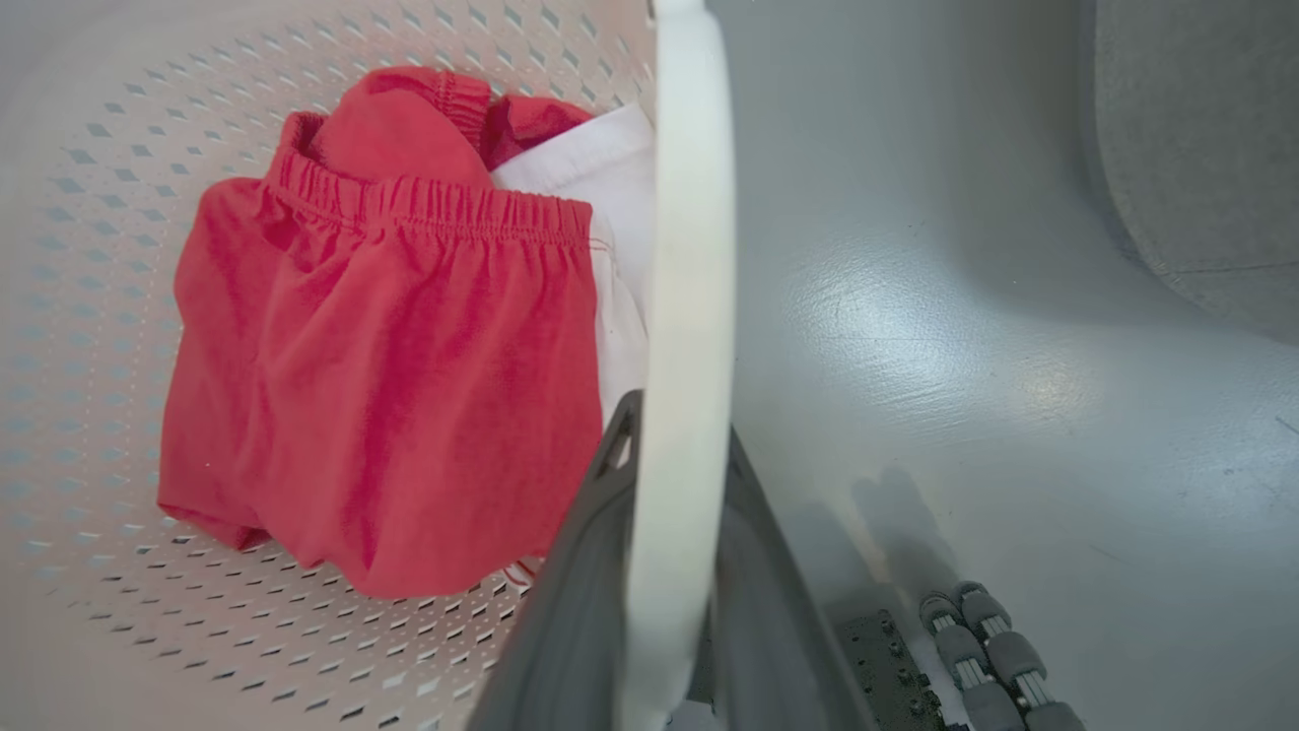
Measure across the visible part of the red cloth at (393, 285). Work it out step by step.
Physical size ≈ 18.2 cm
Endpoints: (368, 593), (412, 70)
Size in the image = √((412 - 368)² + (593 - 70)²) = 525 px
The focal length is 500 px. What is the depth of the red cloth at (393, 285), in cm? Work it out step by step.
Depth = focal length · physical size / size in the image = 500 · 18.2 / 525 = 17.3 cm
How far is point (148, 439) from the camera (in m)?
0.21
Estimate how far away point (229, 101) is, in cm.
19.3
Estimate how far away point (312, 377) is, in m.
0.17
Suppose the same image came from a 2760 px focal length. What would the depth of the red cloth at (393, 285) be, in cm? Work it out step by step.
Depth = focal length · physical size / size in the image = 2760 · 18.2 / 525 = 95.7 cm
